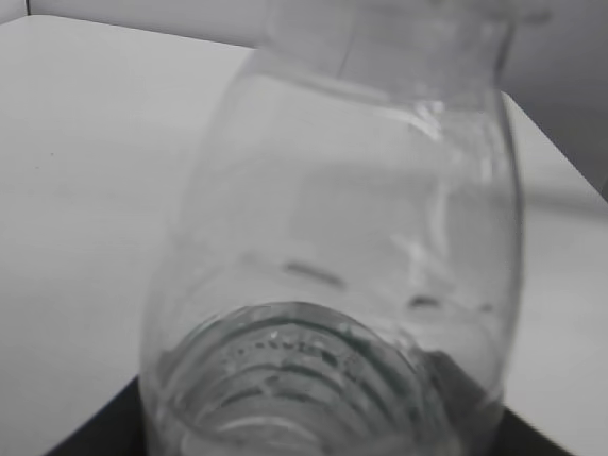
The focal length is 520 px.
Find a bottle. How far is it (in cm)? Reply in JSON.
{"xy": [332, 313], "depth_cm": 24.3}
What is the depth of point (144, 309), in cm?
23.0
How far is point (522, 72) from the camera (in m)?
0.621
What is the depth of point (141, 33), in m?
0.609
